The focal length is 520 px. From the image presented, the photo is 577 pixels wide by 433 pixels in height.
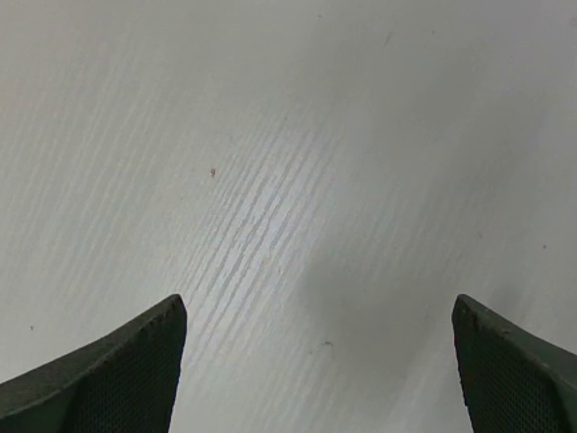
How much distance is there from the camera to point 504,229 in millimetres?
188

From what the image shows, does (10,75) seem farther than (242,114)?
Yes

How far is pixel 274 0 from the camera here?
21.1 centimetres

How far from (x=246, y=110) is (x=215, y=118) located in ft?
0.044

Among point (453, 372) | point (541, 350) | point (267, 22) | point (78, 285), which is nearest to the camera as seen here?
point (541, 350)

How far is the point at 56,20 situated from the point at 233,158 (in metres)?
0.102

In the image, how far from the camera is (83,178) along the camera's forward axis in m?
0.232

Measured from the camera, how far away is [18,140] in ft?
0.789

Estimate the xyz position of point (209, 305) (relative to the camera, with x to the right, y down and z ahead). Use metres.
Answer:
(-0.032, 0.037, 0.217)

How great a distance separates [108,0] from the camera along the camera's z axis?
0.755 feet

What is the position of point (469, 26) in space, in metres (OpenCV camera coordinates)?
(0.067, -0.071, 0.192)

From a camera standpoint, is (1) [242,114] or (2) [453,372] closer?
(2) [453,372]

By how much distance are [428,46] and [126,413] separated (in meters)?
0.162

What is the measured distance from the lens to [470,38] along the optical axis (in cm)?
19.2

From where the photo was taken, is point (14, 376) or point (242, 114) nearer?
point (242, 114)

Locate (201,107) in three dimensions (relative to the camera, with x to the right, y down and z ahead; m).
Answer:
(-0.036, -0.044, 0.219)

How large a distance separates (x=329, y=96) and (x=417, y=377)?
0.373 ft

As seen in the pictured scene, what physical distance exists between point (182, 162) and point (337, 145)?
0.065 meters

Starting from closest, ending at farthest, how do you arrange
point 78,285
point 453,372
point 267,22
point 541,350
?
point 541,350 → point 453,372 → point 267,22 → point 78,285

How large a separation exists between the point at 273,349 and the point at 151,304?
0.056 m

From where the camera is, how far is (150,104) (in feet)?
0.737

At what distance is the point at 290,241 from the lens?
20.8 cm

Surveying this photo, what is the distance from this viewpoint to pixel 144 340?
0.383ft
